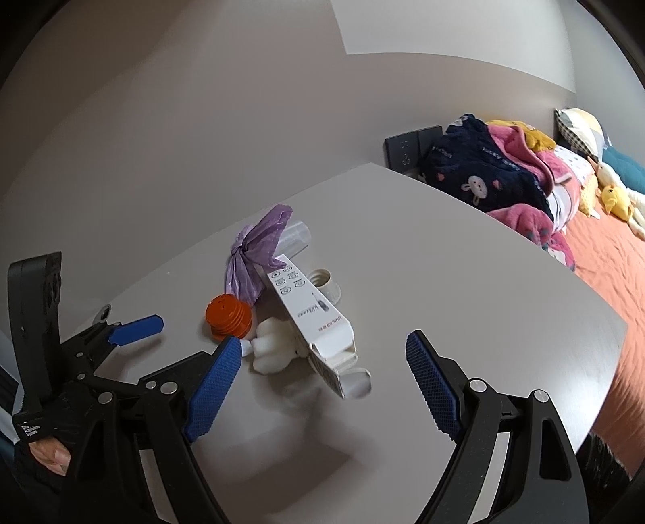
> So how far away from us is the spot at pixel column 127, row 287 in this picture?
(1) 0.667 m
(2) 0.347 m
2
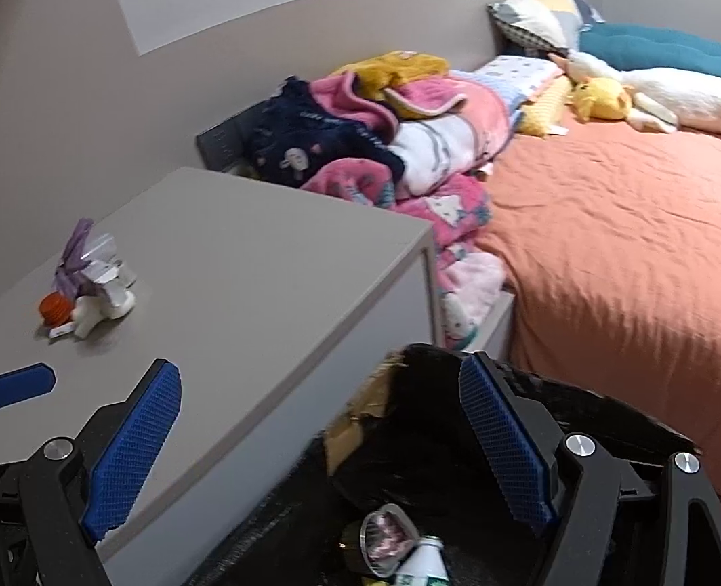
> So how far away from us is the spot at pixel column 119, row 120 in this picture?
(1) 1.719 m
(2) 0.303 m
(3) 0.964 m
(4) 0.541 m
4
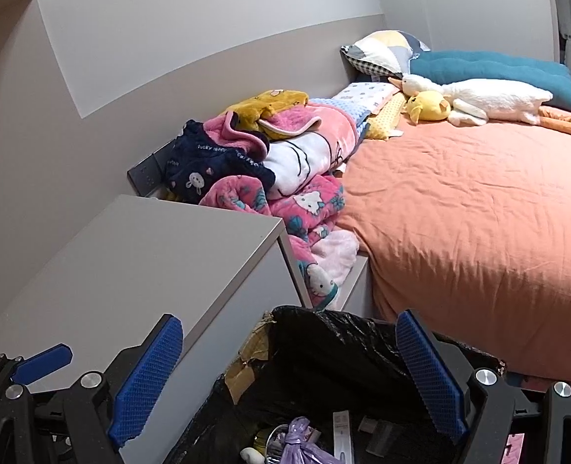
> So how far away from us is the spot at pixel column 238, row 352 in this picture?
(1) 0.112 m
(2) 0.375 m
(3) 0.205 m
2
